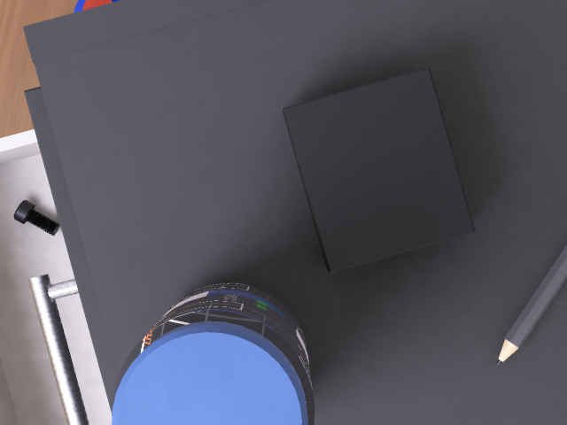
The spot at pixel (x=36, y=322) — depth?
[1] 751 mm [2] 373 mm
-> 1
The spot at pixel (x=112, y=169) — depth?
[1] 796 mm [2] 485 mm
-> 2
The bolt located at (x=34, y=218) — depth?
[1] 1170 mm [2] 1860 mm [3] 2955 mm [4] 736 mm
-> 4
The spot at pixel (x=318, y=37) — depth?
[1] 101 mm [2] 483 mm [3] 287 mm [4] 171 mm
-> 2
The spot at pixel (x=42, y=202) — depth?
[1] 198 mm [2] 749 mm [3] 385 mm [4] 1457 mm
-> 2
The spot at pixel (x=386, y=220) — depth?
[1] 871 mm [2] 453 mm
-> 2
